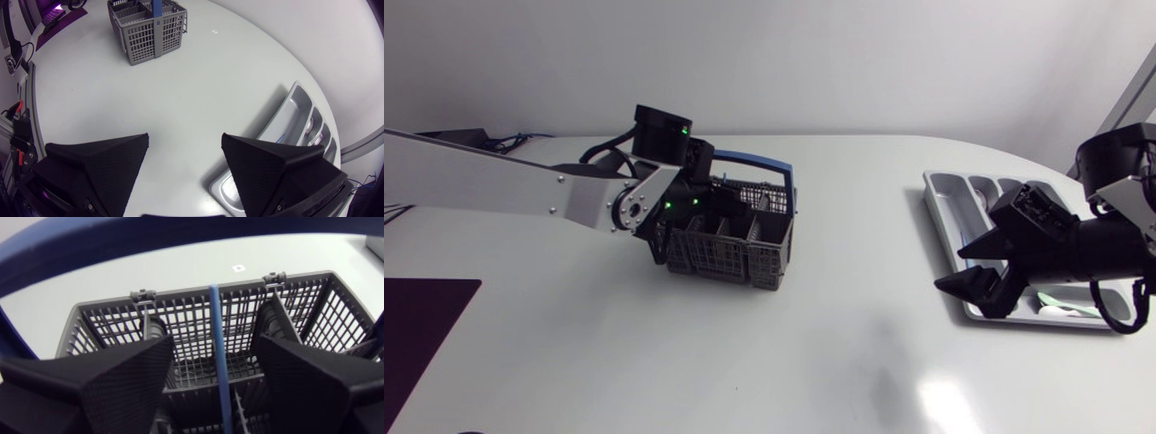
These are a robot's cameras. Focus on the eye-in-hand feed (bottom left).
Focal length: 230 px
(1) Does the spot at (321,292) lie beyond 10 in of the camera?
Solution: No
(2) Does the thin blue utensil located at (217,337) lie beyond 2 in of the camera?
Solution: Yes
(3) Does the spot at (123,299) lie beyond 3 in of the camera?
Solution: Yes
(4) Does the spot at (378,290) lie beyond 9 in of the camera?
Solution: Yes
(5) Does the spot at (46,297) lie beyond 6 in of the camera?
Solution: Yes
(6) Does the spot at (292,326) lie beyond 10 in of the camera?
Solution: No
